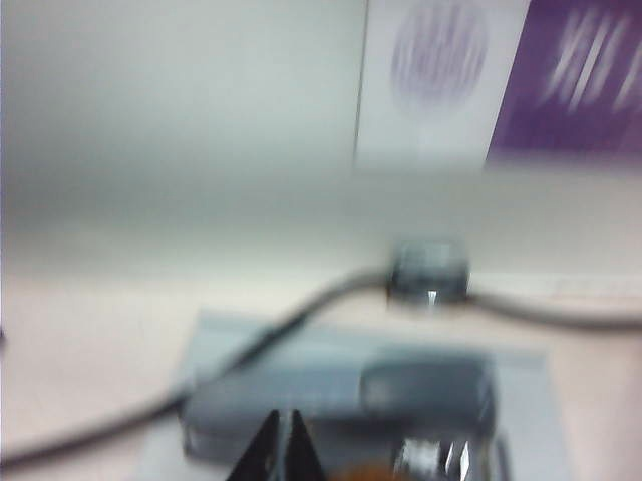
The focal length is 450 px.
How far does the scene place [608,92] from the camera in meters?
0.190

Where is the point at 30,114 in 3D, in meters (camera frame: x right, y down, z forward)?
(-0.136, -0.057, 0.210)

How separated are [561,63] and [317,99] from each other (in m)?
0.099

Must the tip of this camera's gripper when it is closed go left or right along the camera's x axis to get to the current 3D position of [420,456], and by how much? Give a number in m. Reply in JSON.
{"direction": "right", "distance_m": 0.046}

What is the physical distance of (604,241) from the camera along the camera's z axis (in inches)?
9.74

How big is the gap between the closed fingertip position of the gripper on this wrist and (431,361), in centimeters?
8.4

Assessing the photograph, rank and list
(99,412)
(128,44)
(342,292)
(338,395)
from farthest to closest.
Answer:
(342,292) > (99,412) > (128,44) > (338,395)

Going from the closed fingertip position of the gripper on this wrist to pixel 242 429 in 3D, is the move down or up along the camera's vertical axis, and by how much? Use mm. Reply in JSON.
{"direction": "down", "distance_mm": 37}

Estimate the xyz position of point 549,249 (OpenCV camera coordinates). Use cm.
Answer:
(12.2, 0.5, 25.2)

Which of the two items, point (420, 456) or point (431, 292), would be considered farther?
point (431, 292)

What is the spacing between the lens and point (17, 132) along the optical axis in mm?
216

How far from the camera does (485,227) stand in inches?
9.55

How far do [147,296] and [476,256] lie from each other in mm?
190

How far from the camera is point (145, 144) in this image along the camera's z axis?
0.714 ft

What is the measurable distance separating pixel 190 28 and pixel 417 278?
16.3cm

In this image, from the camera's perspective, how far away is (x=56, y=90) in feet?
0.660

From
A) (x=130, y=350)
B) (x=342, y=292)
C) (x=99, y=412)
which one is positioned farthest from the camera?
(x=342, y=292)

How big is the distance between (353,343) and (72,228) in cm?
16.7

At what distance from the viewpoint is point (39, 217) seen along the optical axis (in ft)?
0.820

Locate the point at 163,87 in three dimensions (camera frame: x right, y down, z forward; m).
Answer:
(-0.071, -0.066, 0.198)

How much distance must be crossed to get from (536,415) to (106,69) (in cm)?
24.3

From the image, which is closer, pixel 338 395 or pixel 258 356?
pixel 338 395

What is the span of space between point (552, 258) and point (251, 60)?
19.1 cm

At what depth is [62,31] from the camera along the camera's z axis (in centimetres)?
18.4

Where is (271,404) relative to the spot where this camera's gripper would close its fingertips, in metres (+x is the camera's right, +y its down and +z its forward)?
(-0.012, 0.024, 0.075)

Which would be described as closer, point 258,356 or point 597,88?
point 597,88

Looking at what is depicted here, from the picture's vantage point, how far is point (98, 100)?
20.4 centimetres
